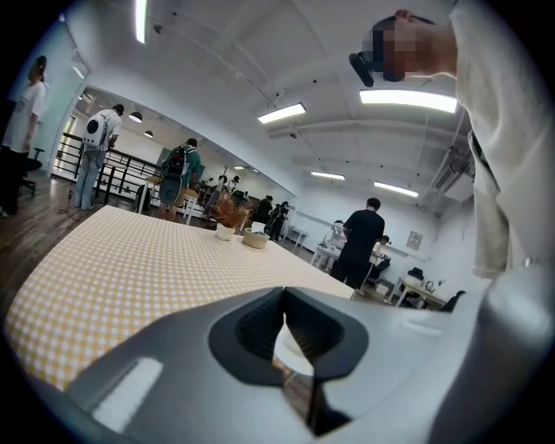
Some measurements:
How do the point at (281,148) and the point at (239,144) compare, which is closer to the camera?
point at (239,144)
How far does the camera sit from the point at (300,264) in metres? Digits only.
0.88
With the point at (325,285) as zero, what's the depth of the point at (357,178) in metres? Digits only.
3.52
